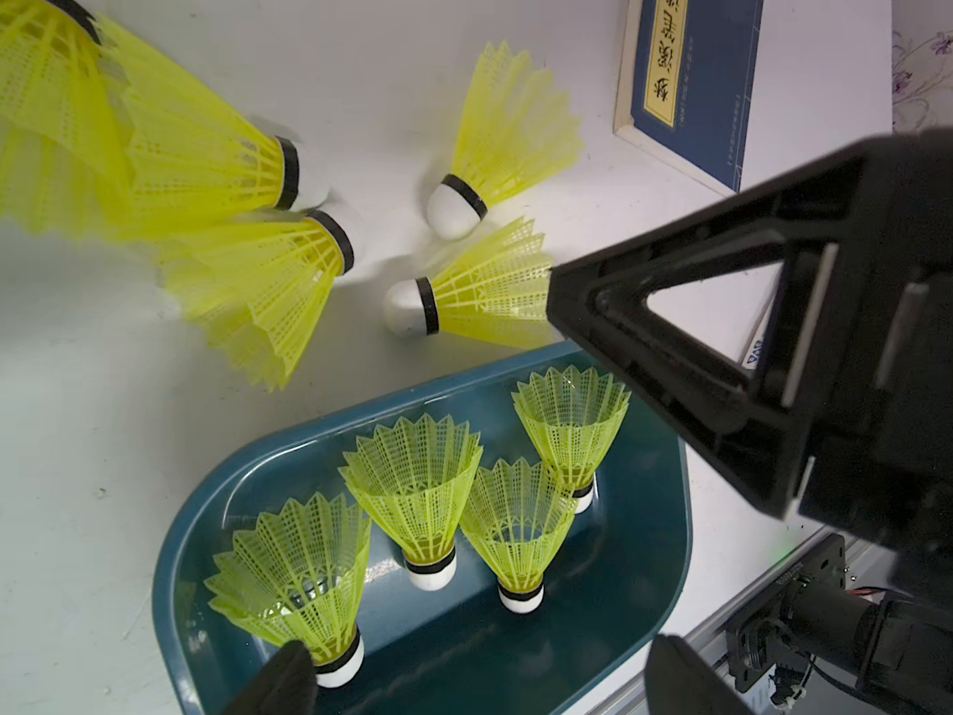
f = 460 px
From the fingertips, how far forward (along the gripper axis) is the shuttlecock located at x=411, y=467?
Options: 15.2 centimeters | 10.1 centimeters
10.1 centimeters
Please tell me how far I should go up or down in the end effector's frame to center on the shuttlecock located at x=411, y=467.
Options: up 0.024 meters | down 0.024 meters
down 0.024 meters
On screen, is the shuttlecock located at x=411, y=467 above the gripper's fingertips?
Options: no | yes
yes
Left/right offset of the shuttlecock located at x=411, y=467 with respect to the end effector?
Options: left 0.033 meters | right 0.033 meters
left 0.033 meters
